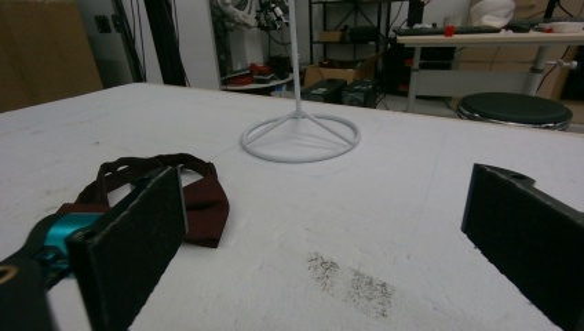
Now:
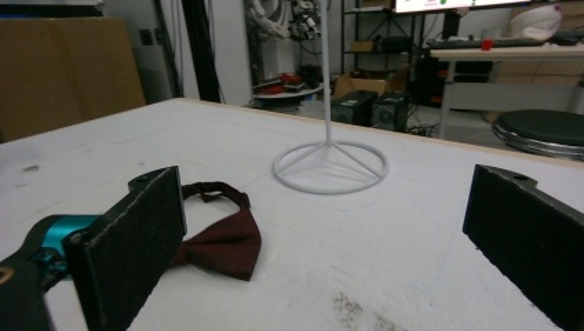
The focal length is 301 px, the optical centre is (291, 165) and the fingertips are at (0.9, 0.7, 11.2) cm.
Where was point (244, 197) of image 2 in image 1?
[210, 167]
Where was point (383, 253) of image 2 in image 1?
[358, 213]
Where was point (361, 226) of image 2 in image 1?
[334, 190]
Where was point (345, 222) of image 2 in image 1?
[317, 187]
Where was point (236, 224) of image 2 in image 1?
[200, 191]
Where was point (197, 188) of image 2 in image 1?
[160, 161]
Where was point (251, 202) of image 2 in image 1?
[218, 172]
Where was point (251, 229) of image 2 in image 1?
[217, 196]
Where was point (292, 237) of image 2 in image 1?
[263, 204]
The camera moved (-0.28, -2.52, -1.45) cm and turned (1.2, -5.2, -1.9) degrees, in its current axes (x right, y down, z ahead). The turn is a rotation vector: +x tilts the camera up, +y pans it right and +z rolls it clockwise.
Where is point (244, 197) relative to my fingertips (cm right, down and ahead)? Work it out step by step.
In image 1: (210, 167)
Lens distortion: small
With the camera's turn undone = (210, 167) rotated by (-1.2, 5.2, 1.9) degrees = (239, 171)
Shift in y = 171 - 197 = -26 px
Pixels from centre = 171 - 165 = 6 px
Depth = (focal length * move down - pixels from centre * move ahead) / shift = (301 * (-2.52) - 6 * (-1.45)) / (-26) = (-758.52 - (-8.7)) / (-26) = -749.82 / (-26) = 28.8 cm
Right of the camera = (x - centre x) * depth / focal length = (244 - 291) * 28.8 / 301 = -4.5 cm
Down from the camera = (y - centre y) * depth / focal length = (197 - 165) * 28.8 / 301 = 3.1 cm
Offset = (right, down, depth) - fingertips = (-4.5, 3.1, 28.8) - (0.9, 0.7, 11.2) = (-5.4, 2.4, 17.6) cm
If I closed now, would that point be between the fingertips? no
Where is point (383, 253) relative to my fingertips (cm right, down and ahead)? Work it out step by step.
In image 1: (358, 213)
Lens distortion: small
With the camera's turn undone = (358, 213) rotated by (-1.2, 5.2, 1.9) degrees = (386, 223)
Shift in y = 223 - 253 = -30 px
Pixels from centre = 223 - 165 = 58 px
Depth = (focal length * move down - pixels from centre * move ahead) / shift = (301 * (-2.52) - 58 * (-1.45)) / (-30) = (-758.52 - (-84.1)) / (-30) = -674.42 / (-30) = 22.5 cm
Right of the camera = (x - centre x) * depth / focal length = (383 - 291) * 22.5 / 301 = 6.9 cm
Down from the camera = (y - centre y) * depth / focal length = (253 - 165) * 22.5 / 301 = 6.6 cm
Offset = (right, down, depth) - fingertips = (6.9, 6.6, 22.5) - (0.9, 0.7, 11.2) = (6.0, 5.9, 11.3) cm
If I closed now, would that point be between the fingertips? no
